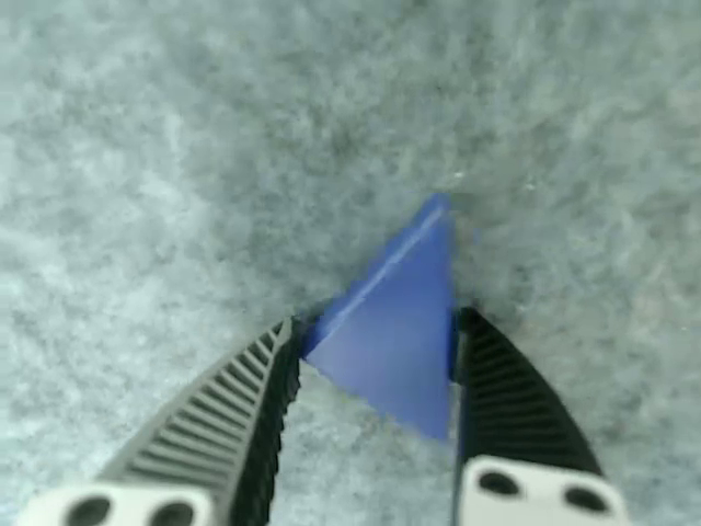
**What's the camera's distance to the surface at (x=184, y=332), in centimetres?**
Roughly 11.6cm from the viewpoint.

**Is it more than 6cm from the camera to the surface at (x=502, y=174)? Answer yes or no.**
yes

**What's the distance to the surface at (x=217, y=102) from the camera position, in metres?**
Its depth is about 0.092m.

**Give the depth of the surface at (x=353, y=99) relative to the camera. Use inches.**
It's roughly 3.7in from the lens.

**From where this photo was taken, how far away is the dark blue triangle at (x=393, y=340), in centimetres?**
Its depth is about 10.9cm.

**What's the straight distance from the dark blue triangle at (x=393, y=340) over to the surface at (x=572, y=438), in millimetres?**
I get 39mm.

